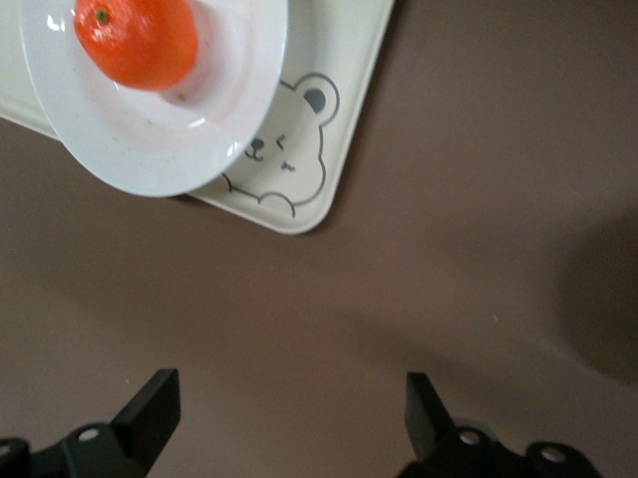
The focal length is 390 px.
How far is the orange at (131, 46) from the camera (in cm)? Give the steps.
Actual size ≈ 7.1 cm
Edge pixels: (82, 46), (197, 46)
Apparent size = 197 − 82 = 115 px
Distance = focal length × actual size / apparent size = 390 × 7.1 / 115 = 24.1 cm
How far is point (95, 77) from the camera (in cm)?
30.9
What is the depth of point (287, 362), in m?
0.321
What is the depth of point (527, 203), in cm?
23.6
